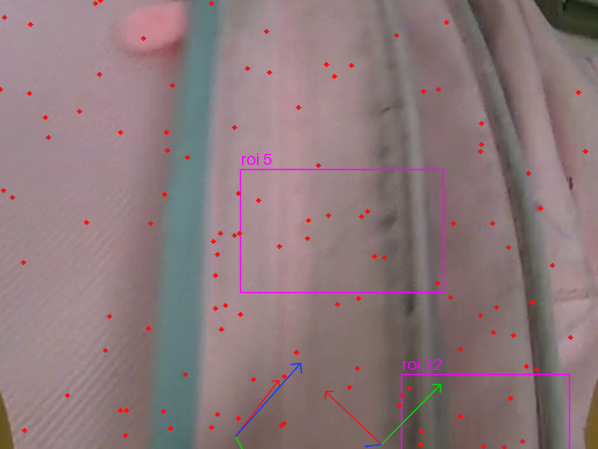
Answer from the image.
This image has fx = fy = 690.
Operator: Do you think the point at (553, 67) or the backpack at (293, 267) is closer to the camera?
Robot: the backpack at (293, 267)
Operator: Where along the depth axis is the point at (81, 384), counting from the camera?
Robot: 151 millimetres
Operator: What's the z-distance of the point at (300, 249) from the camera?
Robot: 148 millimetres
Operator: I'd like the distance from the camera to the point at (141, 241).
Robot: 162 millimetres
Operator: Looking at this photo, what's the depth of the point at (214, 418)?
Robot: 138 millimetres
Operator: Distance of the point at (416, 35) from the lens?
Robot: 171 millimetres
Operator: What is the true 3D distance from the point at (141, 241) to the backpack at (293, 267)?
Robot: 39 millimetres
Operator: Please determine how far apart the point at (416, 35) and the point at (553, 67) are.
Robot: 38 millimetres
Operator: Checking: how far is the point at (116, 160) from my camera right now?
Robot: 170 millimetres
